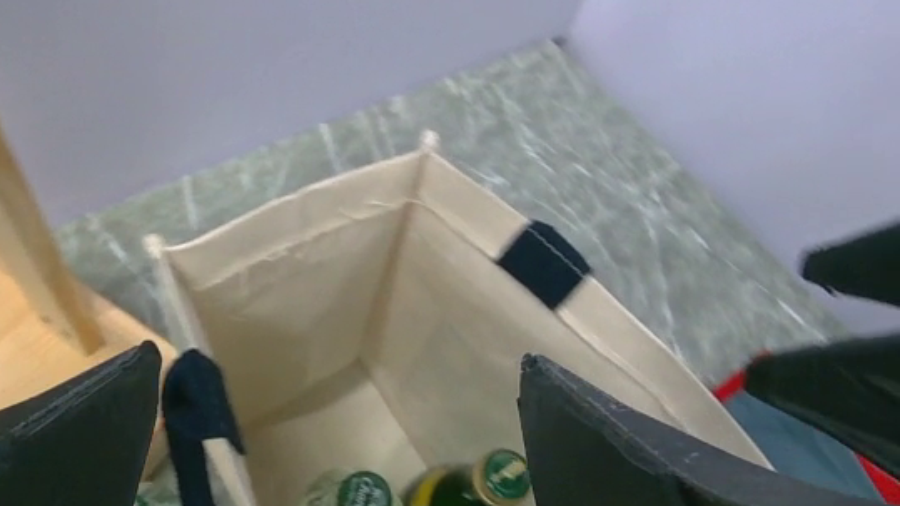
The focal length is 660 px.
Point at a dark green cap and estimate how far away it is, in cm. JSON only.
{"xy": [363, 496], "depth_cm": 31.8}
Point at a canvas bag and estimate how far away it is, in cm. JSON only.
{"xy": [316, 349], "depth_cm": 41.0}
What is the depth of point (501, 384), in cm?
36.0
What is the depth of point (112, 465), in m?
0.123
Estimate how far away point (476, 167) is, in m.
0.665
